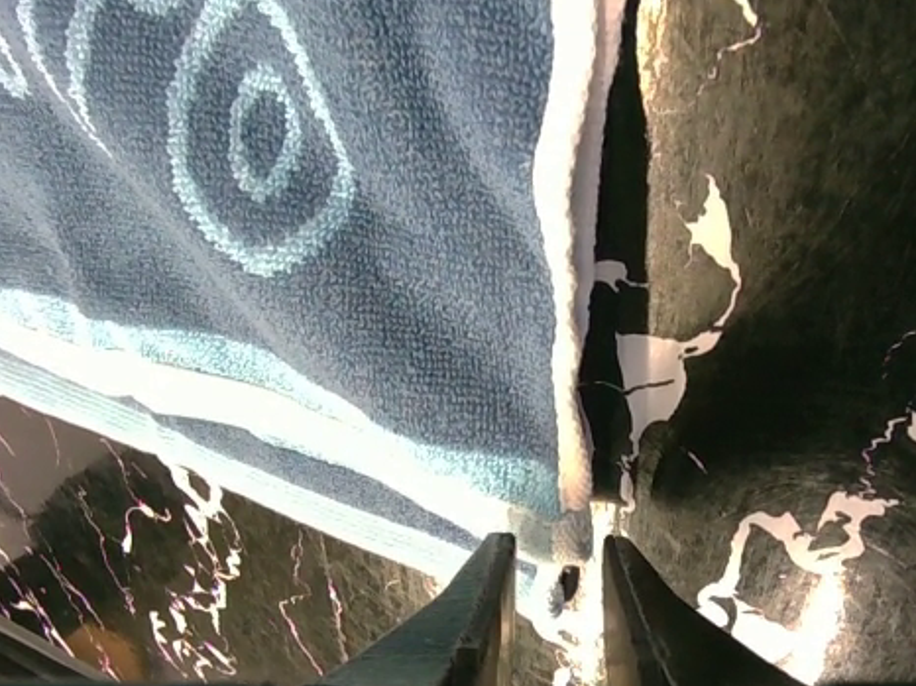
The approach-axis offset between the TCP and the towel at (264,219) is 4 centimeters.
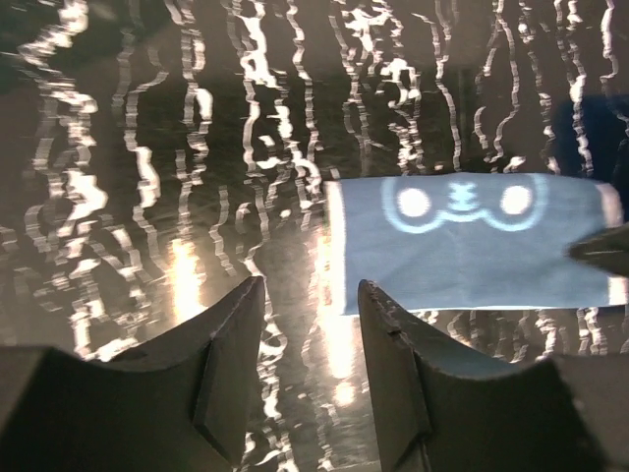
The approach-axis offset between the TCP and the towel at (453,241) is 15 centimeters.
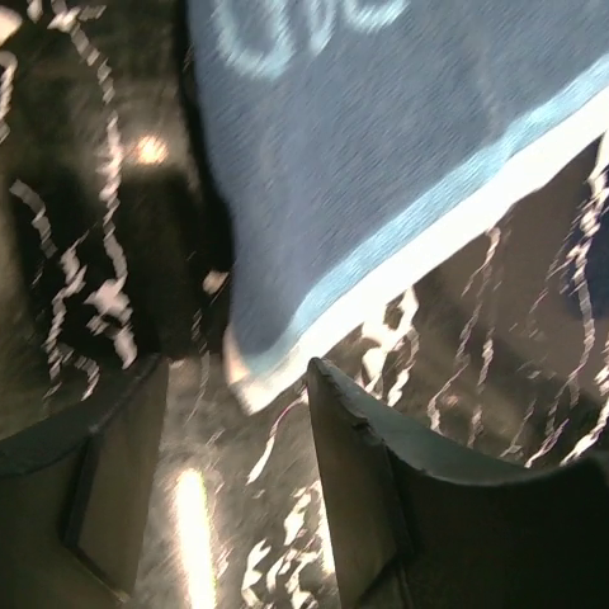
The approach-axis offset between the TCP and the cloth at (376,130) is 6 centimeters.
